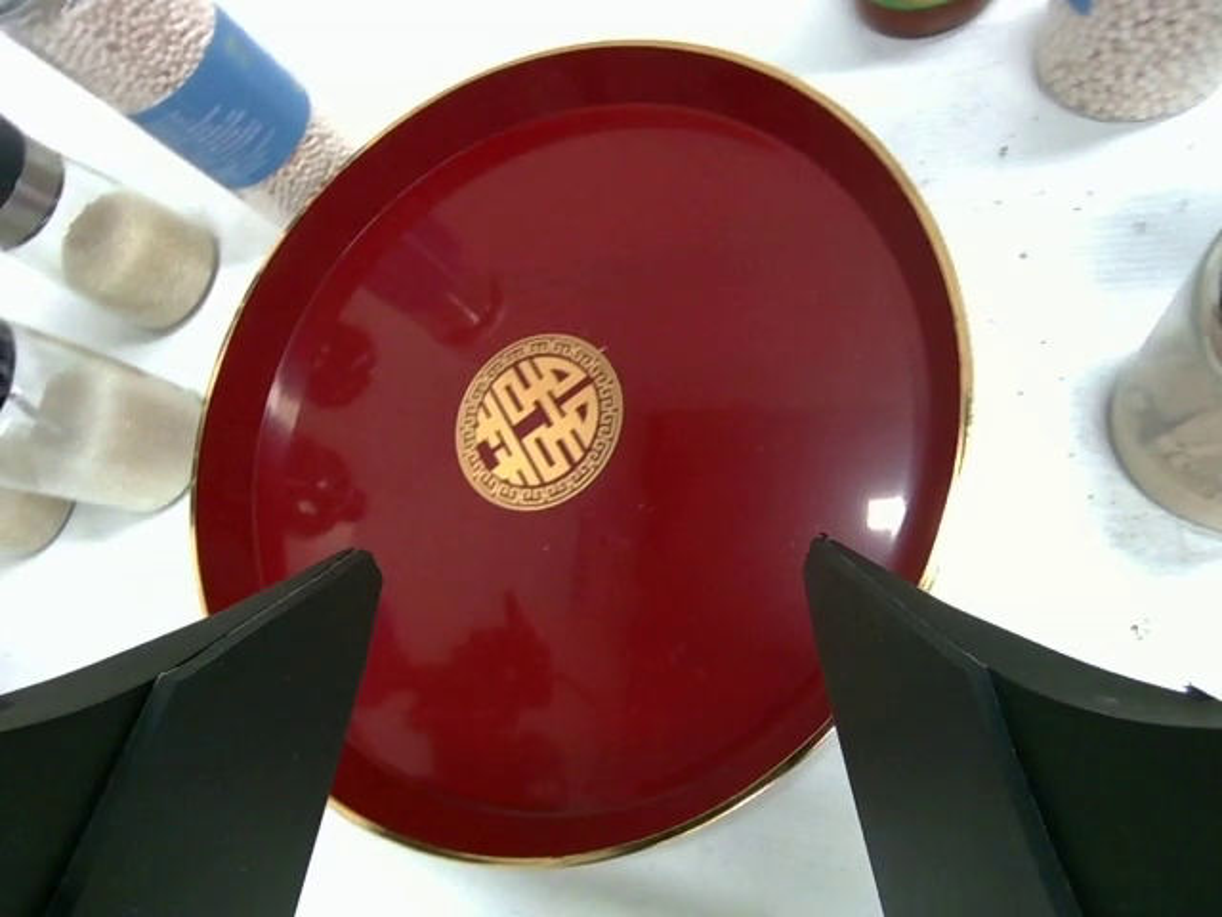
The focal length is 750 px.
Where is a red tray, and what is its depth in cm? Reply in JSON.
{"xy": [608, 335], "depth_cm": 28.7}
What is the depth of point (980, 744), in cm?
7.8
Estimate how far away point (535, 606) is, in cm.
26.9
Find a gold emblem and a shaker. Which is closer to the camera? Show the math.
Gold emblem: at (541, 411), depth ≈ 28.8 cm
Shaker: at (107, 243), depth ≈ 33.8 cm
Compare the depths: 28.8 < 33.8
Closer to the camera: gold emblem
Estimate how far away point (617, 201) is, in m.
0.301
